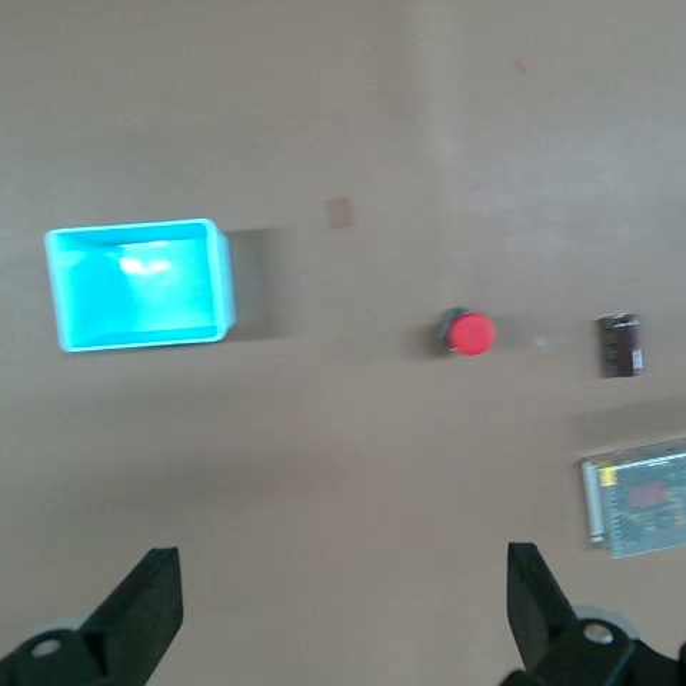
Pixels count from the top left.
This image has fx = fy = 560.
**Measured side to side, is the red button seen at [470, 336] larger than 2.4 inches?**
No.

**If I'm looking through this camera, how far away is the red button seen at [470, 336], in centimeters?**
It's 50.0 centimeters away.

